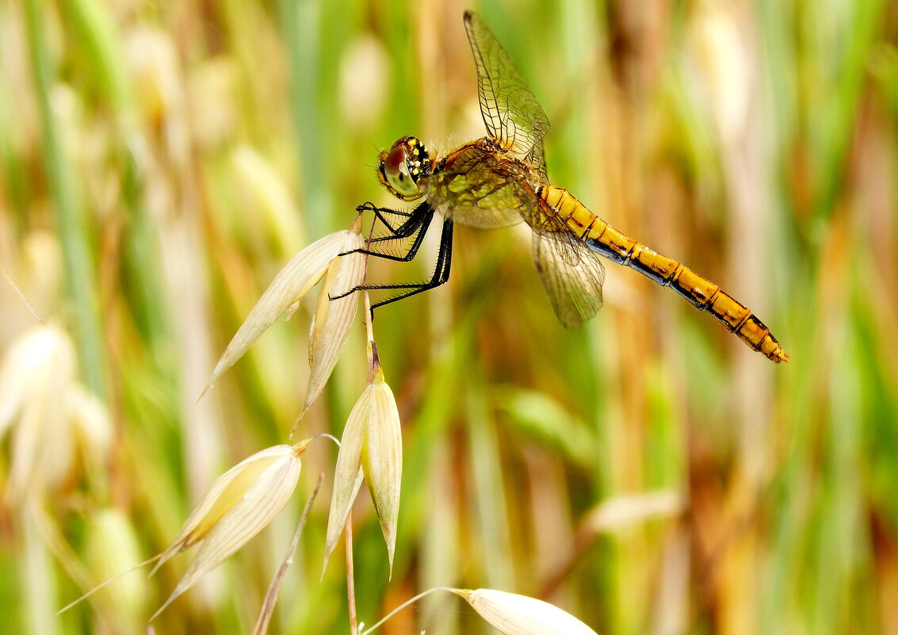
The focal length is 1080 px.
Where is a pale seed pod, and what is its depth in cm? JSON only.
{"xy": [384, 458], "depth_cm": 8.2}
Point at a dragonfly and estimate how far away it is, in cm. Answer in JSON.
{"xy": [525, 198], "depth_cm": 10.3}
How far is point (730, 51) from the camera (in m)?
0.127
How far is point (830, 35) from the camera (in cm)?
13.0
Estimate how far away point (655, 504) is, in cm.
12.4
